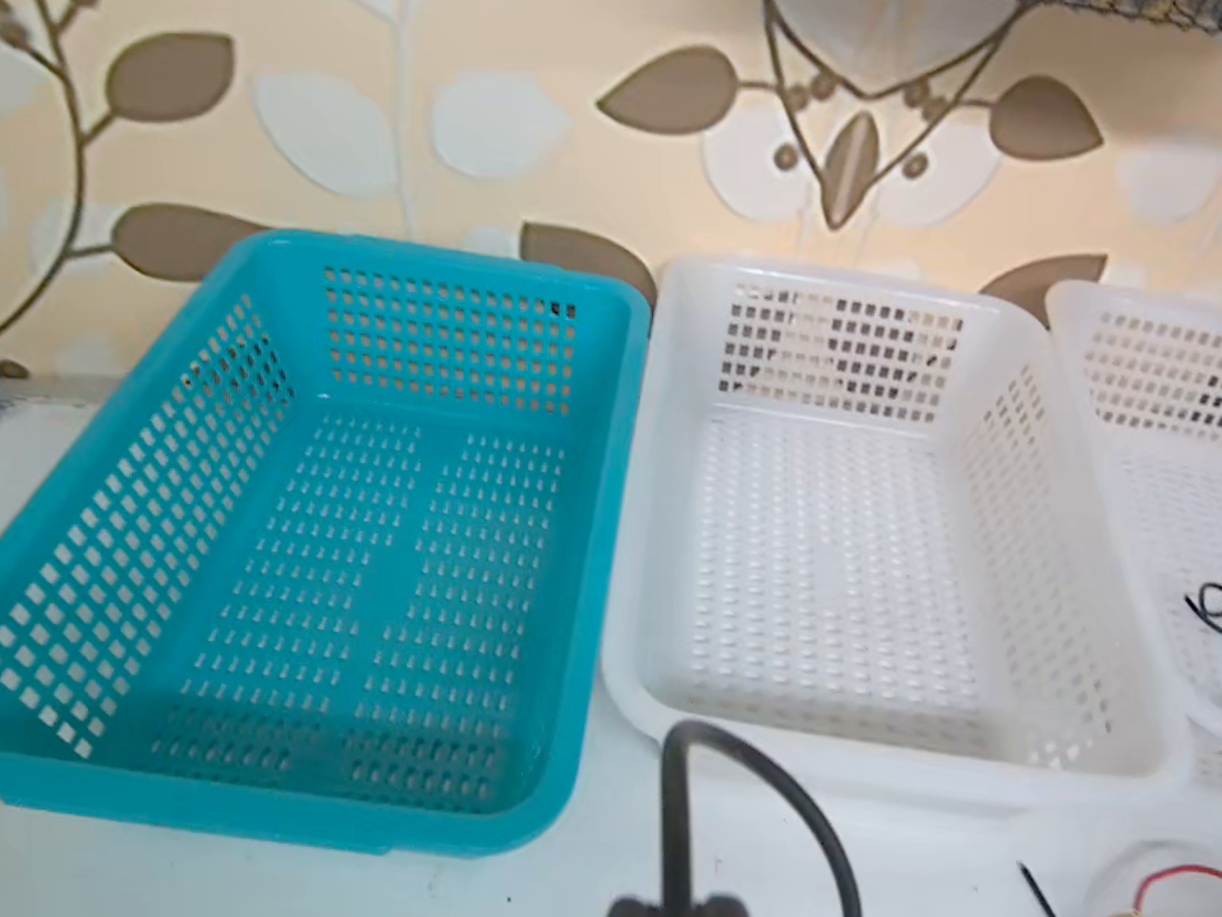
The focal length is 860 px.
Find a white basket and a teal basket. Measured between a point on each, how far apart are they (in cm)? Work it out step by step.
White basket: pixel (864, 562), depth ~ 55.1 cm
Teal basket: pixel (276, 626), depth ~ 46.9 cm
Offset in the image plane ~ 34.1 cm
Depth offset = 55.1 - 46.9 = 8.2 cm
Straight-line distance = sqrt(offset in the image plane**2 + depth offset**2) = sqrt(34.1**2 + 8.2**2) = 35.1 cm
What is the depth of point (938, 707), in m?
0.484
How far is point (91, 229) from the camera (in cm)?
53.6
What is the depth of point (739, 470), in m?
0.590
